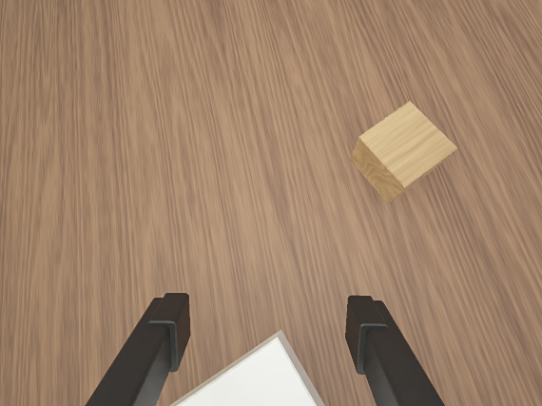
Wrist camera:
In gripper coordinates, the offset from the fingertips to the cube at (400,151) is 6.4 centimetres right, 7.4 centimetres up and 2.2 centimetres forward.
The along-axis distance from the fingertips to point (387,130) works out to 2.8 centimetres.
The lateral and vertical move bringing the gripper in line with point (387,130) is 5.9 centimetres right and 8.3 centimetres up.
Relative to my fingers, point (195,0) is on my left.
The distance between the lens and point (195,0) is 24.4 centimetres.
